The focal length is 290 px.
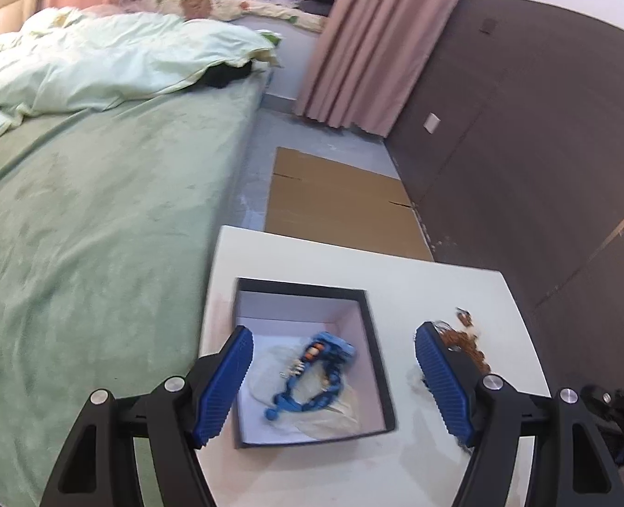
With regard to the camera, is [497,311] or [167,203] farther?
[497,311]

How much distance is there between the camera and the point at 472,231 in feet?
3.088

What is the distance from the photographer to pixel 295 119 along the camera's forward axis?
5.337 feet

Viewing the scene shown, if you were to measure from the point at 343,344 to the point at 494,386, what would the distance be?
165mm

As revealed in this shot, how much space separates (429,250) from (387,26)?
1.207m

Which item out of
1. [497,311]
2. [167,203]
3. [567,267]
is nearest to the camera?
[167,203]

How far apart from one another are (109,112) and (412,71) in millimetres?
1578

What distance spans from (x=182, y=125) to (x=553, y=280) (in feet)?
3.150

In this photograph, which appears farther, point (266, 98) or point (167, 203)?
point (266, 98)

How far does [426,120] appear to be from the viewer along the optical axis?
1318mm

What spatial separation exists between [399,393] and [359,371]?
69mm

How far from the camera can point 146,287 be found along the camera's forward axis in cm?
23.7

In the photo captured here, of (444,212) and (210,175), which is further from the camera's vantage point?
(444,212)

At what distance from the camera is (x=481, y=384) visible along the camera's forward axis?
66 mm

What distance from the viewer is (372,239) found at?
3.603 ft

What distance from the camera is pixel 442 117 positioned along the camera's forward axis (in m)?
1.184

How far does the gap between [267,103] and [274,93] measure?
0.253 ft

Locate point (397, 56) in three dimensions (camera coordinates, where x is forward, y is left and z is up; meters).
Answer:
(1.275, -0.461, 1.119)

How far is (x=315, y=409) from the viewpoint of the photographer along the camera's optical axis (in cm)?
20.0

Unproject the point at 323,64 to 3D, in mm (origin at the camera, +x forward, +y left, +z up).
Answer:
(1320, -41, 1042)

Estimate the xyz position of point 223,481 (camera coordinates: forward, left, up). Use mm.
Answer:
(152, 70, -166)

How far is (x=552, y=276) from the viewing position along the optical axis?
22.89 inches

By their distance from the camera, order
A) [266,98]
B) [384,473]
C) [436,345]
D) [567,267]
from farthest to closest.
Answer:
[266,98] > [567,267] > [384,473] > [436,345]
